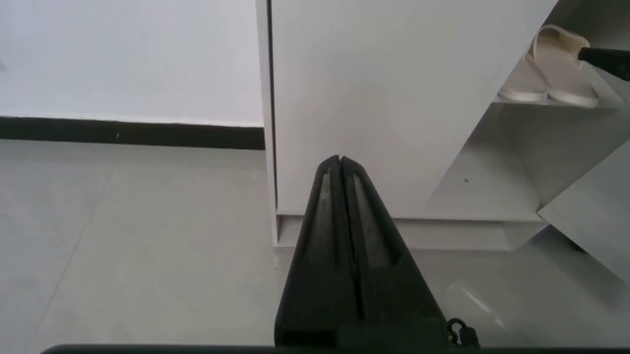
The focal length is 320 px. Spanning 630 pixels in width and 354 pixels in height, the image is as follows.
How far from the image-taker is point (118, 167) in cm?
74.6

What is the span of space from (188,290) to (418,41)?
563 mm

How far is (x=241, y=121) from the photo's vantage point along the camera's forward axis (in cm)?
73.9

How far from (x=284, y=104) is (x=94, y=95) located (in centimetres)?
54.8

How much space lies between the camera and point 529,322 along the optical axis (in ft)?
2.045

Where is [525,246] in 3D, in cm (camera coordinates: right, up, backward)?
(48.1, -14.9, -71.8)

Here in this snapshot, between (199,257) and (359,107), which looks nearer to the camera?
(359,107)

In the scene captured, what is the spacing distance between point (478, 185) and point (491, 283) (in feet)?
0.721

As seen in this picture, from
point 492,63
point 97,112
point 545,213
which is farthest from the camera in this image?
point 97,112

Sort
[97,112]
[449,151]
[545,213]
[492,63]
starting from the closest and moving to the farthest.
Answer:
[492,63]
[449,151]
[545,213]
[97,112]

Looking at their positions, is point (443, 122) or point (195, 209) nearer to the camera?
point (443, 122)

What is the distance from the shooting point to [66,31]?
1.914 feet

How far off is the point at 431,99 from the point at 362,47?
10.9 centimetres

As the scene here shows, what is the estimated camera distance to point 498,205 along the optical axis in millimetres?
593

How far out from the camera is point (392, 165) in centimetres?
45.8

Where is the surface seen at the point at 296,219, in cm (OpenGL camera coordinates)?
(-3.4, -8.2, -67.6)

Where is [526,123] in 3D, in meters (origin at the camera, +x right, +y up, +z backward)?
(0.432, 0.116, -0.644)

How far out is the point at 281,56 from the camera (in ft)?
1.045

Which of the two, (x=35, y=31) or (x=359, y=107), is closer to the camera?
(x=359, y=107)

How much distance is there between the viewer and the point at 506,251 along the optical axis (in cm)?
70.8

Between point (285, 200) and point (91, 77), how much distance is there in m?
0.495

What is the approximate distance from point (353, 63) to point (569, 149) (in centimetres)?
44.6

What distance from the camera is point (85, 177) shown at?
0.726 metres
